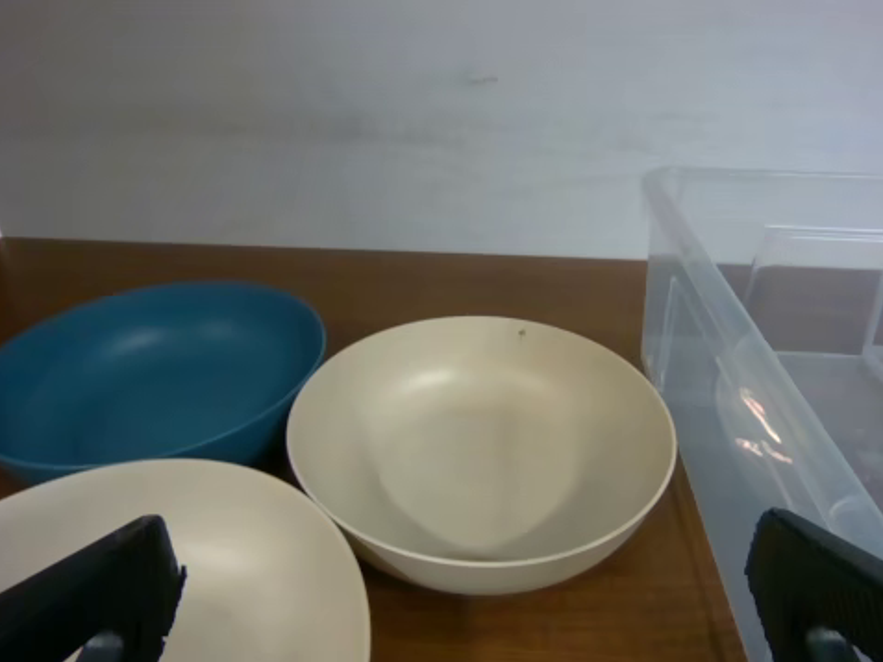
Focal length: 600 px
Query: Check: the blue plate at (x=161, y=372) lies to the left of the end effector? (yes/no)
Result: yes
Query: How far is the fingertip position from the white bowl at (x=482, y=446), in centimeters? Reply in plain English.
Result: Straight-line range from the fingertips to the white bowl at (x=482, y=446): 27 centimeters.
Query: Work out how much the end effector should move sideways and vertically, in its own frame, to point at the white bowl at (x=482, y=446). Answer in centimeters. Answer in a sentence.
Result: Aligning the claw with the white bowl at (x=482, y=446) in the gripper's own frame takes 1 centimeter to the right and 15 centimeters down.
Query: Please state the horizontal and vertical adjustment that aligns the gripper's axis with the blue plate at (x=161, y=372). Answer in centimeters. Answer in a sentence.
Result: To center the blue plate at (x=161, y=372) on the tool axis, the gripper moves 22 centimeters left and 14 centimeters down.
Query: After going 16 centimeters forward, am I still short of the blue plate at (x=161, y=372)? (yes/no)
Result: yes
